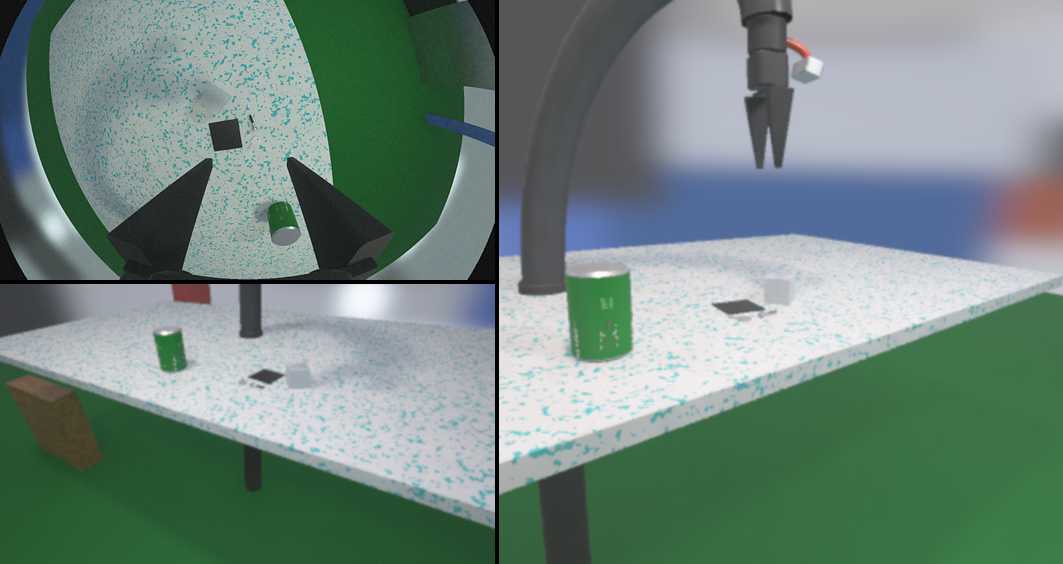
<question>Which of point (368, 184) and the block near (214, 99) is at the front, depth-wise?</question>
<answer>the block near (214, 99)</answer>
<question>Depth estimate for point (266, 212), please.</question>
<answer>around 0.442 m</answer>
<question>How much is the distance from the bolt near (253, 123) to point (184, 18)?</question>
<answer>around 0.323 m</answer>
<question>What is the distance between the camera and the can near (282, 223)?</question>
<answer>around 0.339 m</answer>
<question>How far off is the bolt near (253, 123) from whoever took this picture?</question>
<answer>around 0.366 m</answer>
